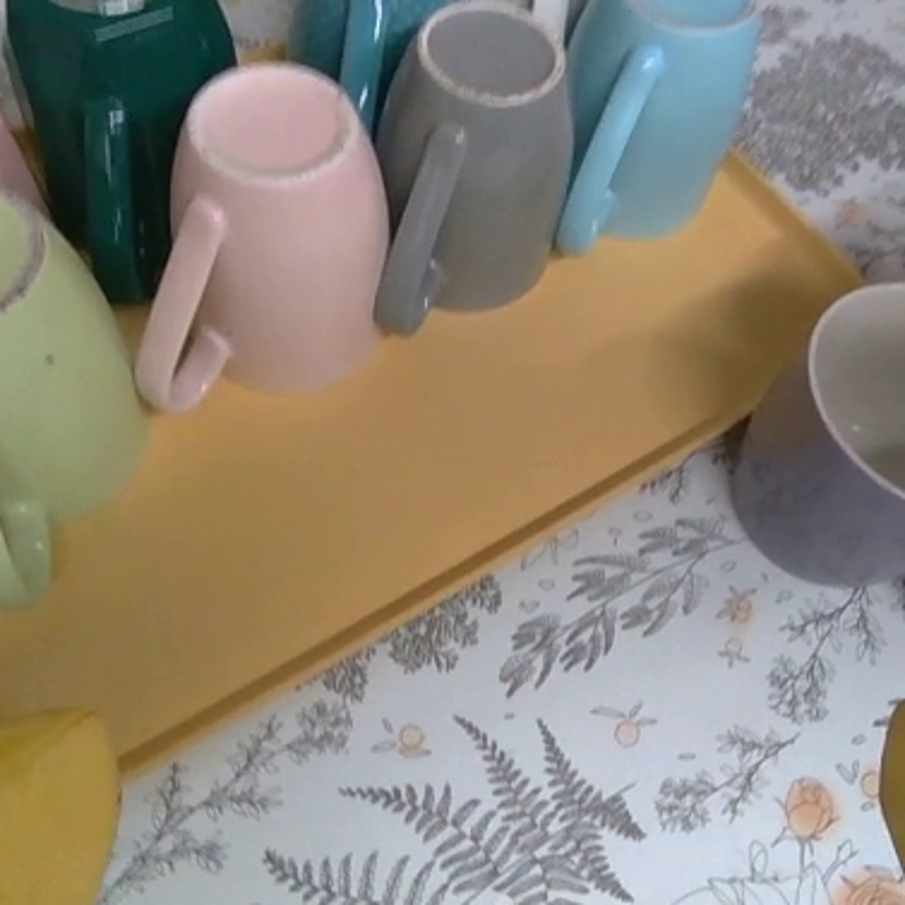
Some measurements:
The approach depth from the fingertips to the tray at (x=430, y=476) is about 23.7cm.
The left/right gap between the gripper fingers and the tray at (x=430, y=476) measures 2.3cm to the left.
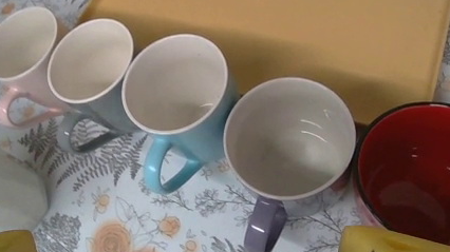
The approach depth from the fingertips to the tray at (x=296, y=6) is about 34.5cm.
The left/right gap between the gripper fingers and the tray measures 11.7cm to the right.
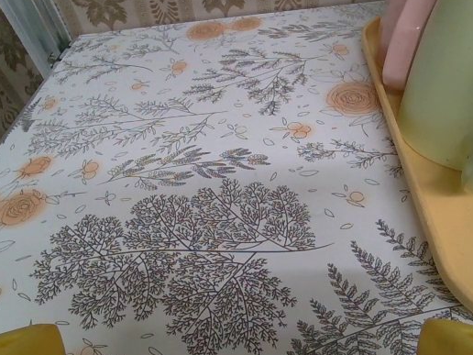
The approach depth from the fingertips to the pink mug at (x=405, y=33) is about 15.6cm.
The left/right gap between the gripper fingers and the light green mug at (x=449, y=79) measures 10.3cm to the right.
